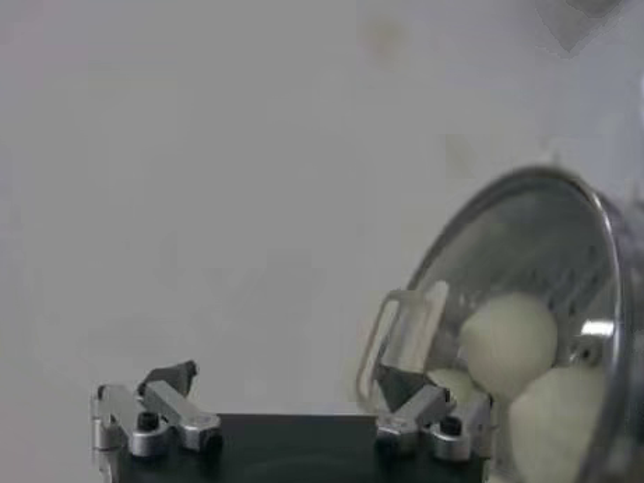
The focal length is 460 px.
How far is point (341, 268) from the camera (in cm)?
64.1
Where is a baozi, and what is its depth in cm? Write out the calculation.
Pixel: (509, 339)
Endpoints: (471, 374), (546, 310)
Size in pixels = √((546 - 471)² + (374 - 310)²) = 99 px
Actual size ≈ 8.0 cm
Distance = focal length × actual size / size in pixels = 460 × 8.0 / 99 = 37.2 cm
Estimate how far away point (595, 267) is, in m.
0.324
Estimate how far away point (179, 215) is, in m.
0.635
